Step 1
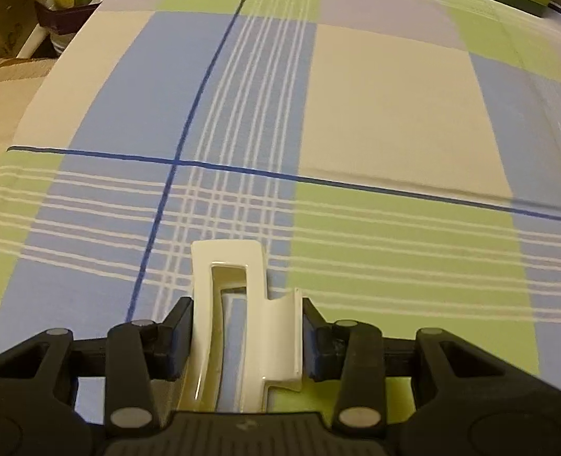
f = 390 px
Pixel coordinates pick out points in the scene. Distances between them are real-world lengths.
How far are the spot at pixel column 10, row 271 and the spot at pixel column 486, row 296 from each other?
26.5 centimeters.
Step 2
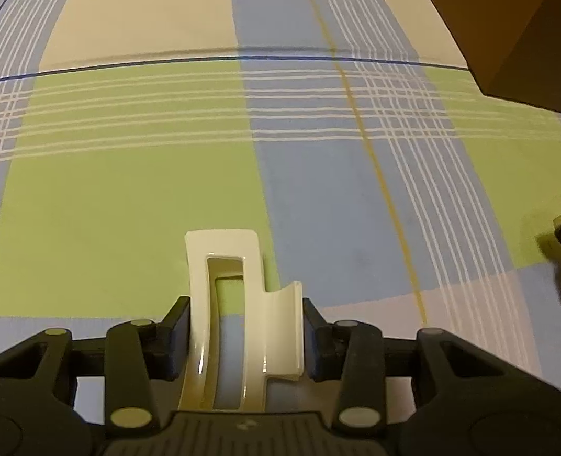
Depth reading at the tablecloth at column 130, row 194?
19.4 centimeters.
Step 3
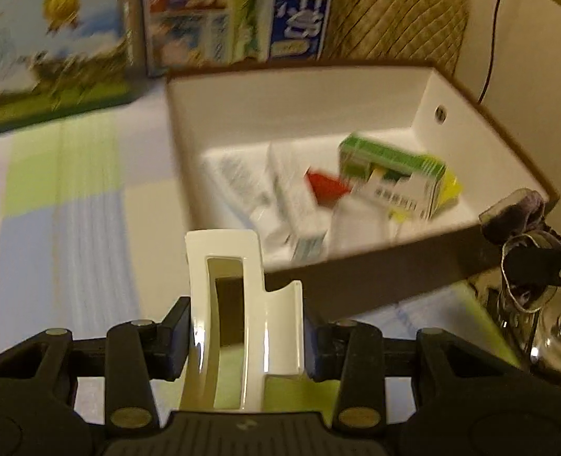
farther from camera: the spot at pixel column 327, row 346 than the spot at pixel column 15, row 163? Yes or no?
No.
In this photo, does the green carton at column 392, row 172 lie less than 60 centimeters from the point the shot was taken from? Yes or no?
Yes.
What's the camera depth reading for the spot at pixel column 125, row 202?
39.5 centimeters.
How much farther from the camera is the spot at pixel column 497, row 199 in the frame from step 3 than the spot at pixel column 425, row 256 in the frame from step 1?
19.9 centimeters.
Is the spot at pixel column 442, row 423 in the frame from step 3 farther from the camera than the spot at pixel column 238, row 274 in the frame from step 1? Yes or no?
No.
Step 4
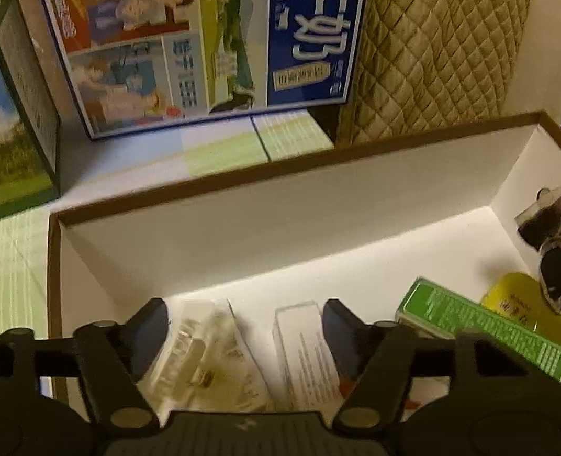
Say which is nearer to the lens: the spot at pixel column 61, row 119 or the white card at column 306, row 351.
The white card at column 306, row 351.
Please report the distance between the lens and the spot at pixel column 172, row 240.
21.8 centimeters.
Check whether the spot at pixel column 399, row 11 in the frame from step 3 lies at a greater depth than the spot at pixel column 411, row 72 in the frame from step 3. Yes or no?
Yes.
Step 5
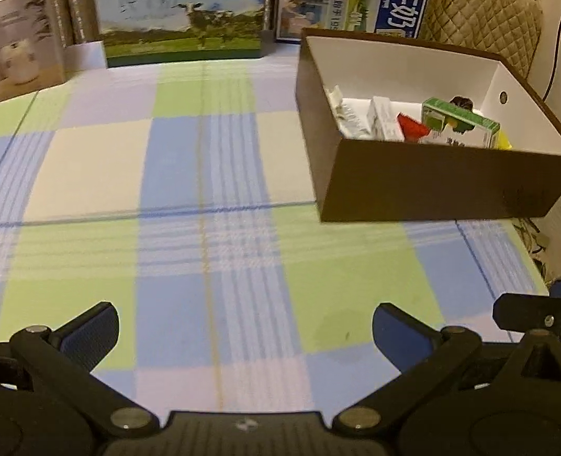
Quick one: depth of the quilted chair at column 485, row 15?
70.2 centimeters.
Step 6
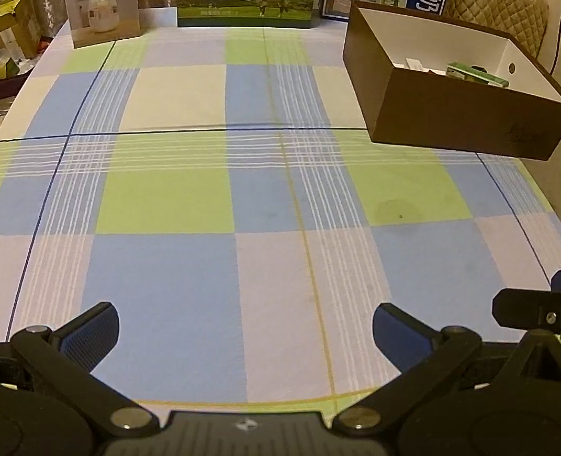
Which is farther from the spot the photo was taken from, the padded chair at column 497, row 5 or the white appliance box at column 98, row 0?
The padded chair.
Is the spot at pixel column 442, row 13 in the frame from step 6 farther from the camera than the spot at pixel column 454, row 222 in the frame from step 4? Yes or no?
Yes.
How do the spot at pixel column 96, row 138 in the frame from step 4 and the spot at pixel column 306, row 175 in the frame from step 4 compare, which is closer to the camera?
The spot at pixel column 306, row 175 in the frame from step 4.
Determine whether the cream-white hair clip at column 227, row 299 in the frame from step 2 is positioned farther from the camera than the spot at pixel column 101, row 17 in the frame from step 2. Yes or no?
No.
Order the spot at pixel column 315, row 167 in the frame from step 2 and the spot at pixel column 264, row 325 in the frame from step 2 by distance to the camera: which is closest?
The spot at pixel column 264, row 325 in the frame from step 2.
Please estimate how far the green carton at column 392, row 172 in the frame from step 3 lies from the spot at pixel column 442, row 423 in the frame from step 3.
34.9 centimeters.
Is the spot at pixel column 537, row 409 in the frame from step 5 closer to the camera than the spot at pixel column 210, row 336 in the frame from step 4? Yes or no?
Yes.
